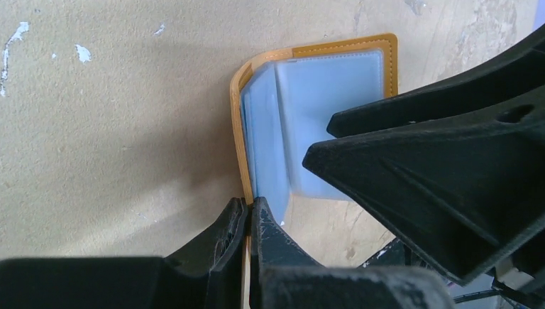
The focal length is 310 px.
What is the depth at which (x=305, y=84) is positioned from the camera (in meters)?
0.180

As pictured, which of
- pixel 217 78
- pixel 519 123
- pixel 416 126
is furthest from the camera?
pixel 217 78

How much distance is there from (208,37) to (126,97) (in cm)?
5.4

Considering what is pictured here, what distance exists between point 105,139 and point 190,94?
4.8 cm

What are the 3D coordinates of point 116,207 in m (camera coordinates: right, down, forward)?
(-0.080, 0.027, 0.153)

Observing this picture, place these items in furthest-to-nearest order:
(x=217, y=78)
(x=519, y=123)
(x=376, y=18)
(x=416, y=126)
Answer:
(x=376, y=18) > (x=217, y=78) > (x=416, y=126) > (x=519, y=123)

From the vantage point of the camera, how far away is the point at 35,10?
4.63 inches

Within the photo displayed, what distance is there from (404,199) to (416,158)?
1.9 cm

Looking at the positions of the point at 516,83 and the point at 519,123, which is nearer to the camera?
the point at 519,123

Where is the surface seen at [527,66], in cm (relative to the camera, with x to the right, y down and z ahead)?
(10.5, -3.6, 12.7)

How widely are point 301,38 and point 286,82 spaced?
0.140 feet

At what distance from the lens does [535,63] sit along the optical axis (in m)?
0.125

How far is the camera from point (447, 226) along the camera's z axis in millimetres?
119

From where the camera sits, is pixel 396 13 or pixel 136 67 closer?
pixel 136 67

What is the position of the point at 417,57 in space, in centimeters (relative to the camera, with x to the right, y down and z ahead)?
(14.0, -9.4, 29.6)

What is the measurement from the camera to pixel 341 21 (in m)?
0.223

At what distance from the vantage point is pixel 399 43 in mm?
273

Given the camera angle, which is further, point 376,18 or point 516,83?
point 376,18

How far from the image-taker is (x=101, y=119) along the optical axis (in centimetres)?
14.0

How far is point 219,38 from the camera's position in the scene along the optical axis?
0.168 meters

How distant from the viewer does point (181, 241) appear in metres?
0.181

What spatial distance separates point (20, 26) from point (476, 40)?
0.437 metres

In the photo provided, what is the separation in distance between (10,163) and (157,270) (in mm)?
133
